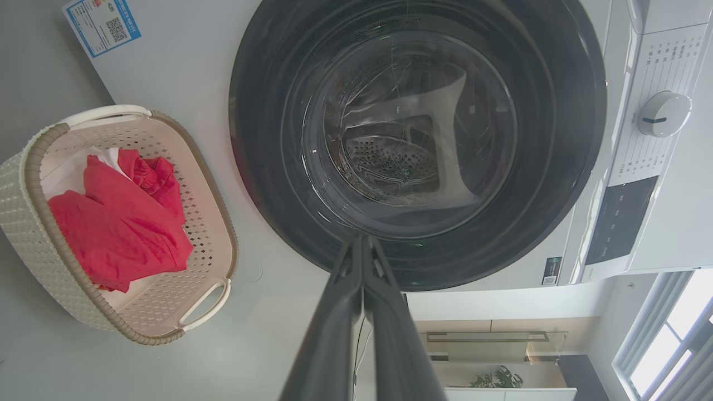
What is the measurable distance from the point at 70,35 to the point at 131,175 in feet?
0.69

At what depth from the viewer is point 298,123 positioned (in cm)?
36.8

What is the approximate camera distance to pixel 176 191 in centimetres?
40.5

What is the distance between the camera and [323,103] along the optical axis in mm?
359

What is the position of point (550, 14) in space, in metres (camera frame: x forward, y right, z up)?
(0.267, 0.196, 0.206)

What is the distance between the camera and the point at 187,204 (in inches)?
16.54

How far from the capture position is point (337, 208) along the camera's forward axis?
0.43 meters

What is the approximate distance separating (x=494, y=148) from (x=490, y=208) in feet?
0.28

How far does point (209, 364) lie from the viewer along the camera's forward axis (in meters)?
0.61

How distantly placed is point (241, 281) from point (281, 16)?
1.516 feet

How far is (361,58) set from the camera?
327 millimetres

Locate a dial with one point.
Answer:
[663,114]

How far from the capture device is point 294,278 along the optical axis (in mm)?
508

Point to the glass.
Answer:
(410, 140)

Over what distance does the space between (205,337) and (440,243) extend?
0.55m

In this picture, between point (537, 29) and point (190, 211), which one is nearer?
point (537, 29)

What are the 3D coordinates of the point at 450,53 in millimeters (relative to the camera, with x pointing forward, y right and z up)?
(320, 109, 193)

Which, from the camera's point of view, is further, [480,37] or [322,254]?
[322,254]
